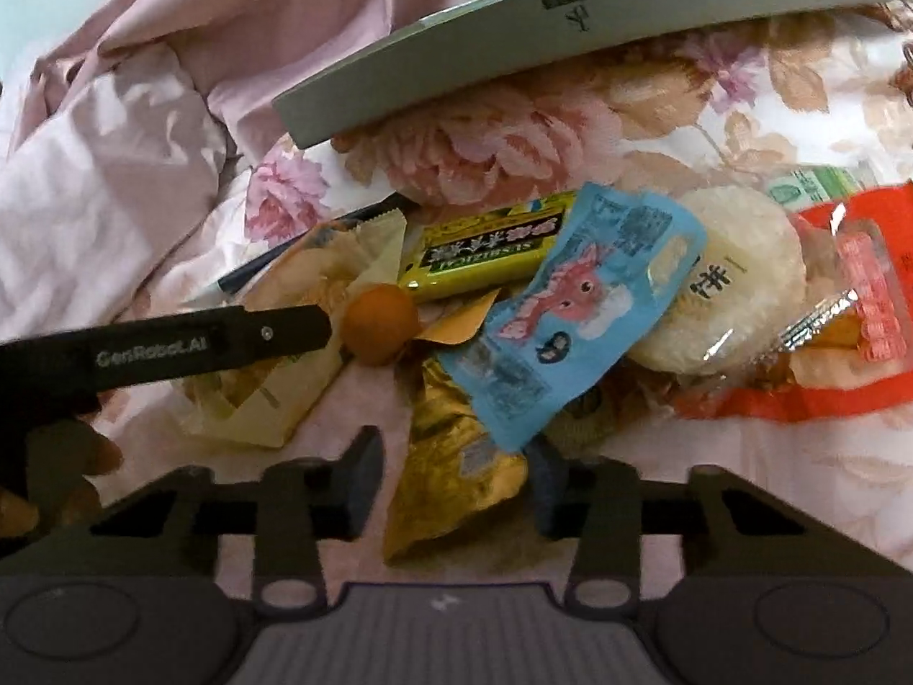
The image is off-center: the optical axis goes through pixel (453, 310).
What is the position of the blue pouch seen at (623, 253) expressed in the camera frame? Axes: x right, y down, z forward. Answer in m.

[0.052, -0.017, 0.150]

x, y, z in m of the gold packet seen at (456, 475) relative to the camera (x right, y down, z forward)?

[0.003, 0.047, 0.149]

